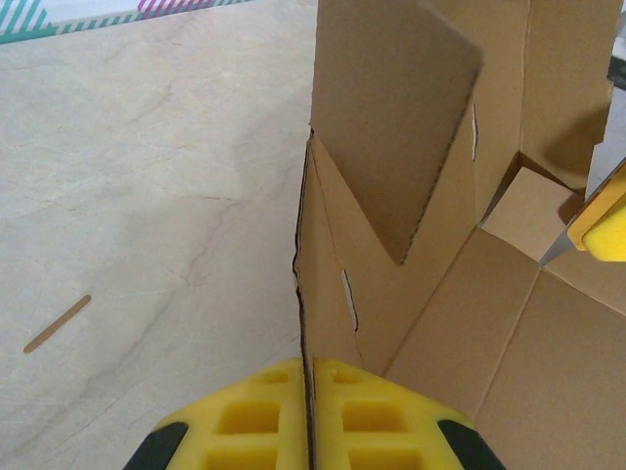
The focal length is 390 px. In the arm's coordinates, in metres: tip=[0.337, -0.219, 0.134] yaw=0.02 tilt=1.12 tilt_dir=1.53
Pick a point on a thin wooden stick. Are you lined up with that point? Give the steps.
Thin wooden stick: at (57, 324)
Spot straight below the gripper: (282, 457)
Offset right in the picture: about -0.125 m
Offset up in the picture: about 0.062 m
Picture right, in the arm's axes = (cos(yaw), sin(yaw)) = (cos(0.02), sin(0.02)) = (1.000, 0.020)
Picture up, in the arm's axes = (-sin(yaw), cos(yaw)) = (-0.020, 1.000)
Move = offset right * picture right + offset up * picture up = -0.125 * (1.000, 0.020) + 0.062 * (-0.020, 1.000) = (-0.126, 0.059) m
Target = tip + move = (0.337, -0.219) + (-0.126, 0.059) = (0.211, -0.160) m
Length of the move = sqrt((-0.126)^2 + 0.059^2) = 0.139 m
Lined up (within 0.02 m)? 0.139 >= 0.02, so no
